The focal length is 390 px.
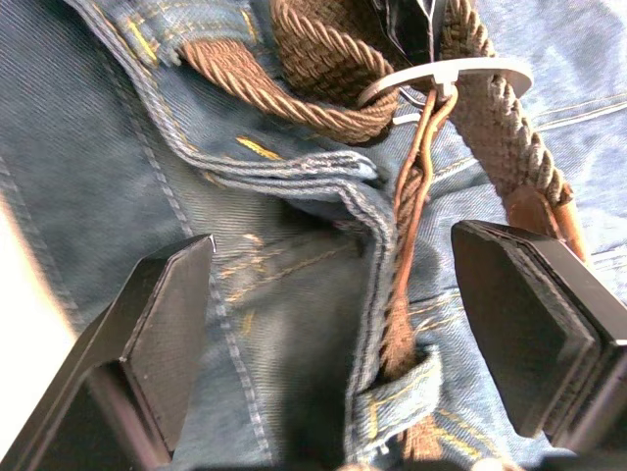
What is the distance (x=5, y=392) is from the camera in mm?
102

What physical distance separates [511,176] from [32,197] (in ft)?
0.44

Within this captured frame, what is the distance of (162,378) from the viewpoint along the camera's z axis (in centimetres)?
6.8

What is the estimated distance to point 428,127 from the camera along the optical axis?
0.09 metres

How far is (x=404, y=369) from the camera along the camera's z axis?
0.320 feet

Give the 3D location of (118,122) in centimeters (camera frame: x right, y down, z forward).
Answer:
(-5.9, -3.4, 11.3)

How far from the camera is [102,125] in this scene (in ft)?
0.37

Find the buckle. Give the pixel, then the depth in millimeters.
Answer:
(446, 74), 91 millimeters

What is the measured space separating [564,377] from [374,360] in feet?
0.14

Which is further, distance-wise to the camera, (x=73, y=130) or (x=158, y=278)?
(x=73, y=130)

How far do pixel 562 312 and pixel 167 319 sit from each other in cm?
6.8

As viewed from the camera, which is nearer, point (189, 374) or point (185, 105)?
point (189, 374)

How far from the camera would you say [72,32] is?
110mm

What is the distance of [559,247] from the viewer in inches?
2.86

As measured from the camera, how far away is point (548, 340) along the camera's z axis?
0.209ft

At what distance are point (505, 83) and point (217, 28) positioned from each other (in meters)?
0.08

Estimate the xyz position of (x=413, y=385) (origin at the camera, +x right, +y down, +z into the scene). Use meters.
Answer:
(0.025, 0.038, 0.097)

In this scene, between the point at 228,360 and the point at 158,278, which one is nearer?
the point at 158,278
